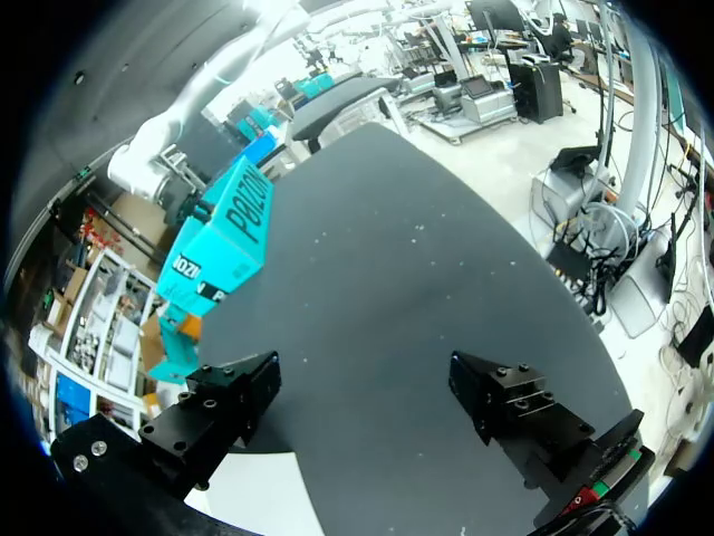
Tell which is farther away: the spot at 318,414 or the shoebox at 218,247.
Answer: shoebox at 218,247
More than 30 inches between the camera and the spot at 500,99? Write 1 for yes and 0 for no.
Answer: 1
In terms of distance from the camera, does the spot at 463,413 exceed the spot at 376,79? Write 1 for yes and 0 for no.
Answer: 0
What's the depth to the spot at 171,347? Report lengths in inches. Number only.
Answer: 46.6
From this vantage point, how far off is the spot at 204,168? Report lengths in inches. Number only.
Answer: 53.7
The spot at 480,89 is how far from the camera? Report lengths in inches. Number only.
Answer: 49.9
